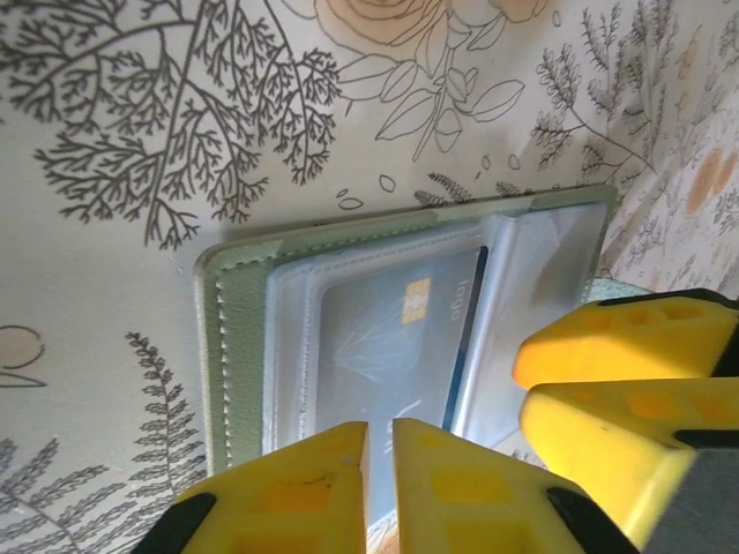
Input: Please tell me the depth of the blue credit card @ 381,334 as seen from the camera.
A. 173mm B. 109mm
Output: B.
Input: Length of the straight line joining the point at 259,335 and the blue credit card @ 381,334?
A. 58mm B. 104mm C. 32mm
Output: C.
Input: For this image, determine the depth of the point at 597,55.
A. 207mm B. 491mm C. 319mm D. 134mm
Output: D.
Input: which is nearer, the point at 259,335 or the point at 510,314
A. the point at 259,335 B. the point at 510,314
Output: A.
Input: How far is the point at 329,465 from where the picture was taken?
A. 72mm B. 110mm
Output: A.
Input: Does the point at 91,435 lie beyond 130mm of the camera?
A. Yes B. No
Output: B.
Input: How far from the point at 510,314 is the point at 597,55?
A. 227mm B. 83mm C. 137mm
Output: B.
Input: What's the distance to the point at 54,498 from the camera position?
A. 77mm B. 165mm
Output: A.
